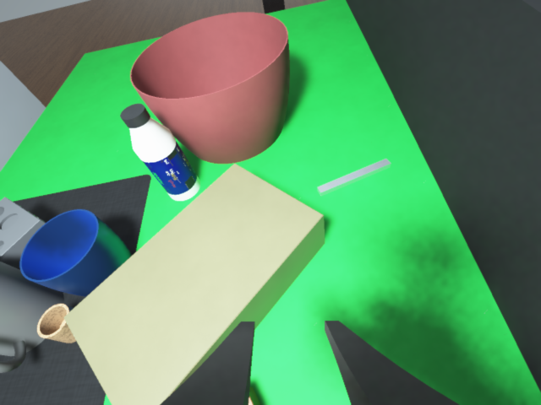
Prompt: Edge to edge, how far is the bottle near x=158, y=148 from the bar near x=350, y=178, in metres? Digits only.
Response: 0.18

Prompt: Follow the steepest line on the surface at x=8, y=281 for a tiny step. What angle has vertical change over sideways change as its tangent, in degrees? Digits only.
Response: 90

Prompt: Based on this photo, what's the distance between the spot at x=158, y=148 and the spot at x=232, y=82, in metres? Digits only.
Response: 0.26

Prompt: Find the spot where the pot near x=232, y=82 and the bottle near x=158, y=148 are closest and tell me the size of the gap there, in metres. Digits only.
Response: 0.01

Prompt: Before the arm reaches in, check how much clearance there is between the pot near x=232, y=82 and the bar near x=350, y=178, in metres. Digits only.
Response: 0.11

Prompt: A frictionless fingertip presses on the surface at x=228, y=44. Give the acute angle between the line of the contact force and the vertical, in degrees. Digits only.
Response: 83

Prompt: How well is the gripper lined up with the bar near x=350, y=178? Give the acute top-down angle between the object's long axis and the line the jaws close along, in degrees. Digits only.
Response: 20

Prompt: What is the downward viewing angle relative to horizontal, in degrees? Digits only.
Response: 53

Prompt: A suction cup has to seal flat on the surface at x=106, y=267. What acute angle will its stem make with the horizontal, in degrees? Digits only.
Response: 4

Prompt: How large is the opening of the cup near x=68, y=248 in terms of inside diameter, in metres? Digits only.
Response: 0.09

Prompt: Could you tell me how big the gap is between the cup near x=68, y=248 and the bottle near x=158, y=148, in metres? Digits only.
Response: 0.09

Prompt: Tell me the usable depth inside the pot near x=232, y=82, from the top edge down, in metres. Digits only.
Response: 0.14

